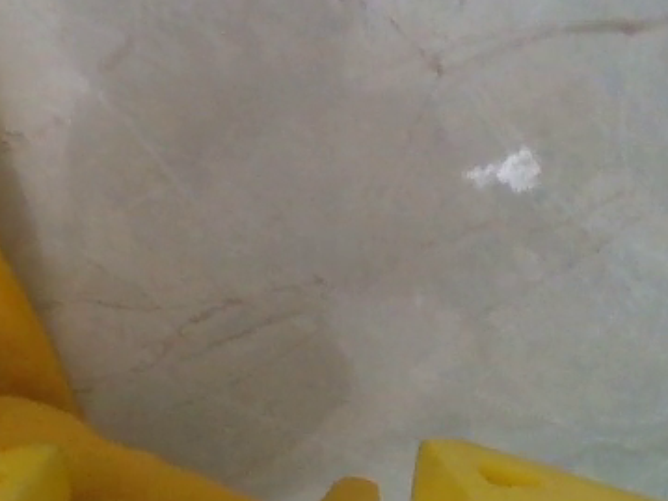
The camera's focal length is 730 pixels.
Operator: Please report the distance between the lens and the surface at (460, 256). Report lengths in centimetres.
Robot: 12.2 centimetres
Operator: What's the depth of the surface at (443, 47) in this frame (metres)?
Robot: 0.109 metres
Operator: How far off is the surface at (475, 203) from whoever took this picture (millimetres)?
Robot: 119 millimetres
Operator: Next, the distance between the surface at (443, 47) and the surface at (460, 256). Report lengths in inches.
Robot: 1.3 inches
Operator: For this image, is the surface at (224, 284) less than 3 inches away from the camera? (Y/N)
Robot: N
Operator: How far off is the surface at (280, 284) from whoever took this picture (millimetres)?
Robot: 121 millimetres
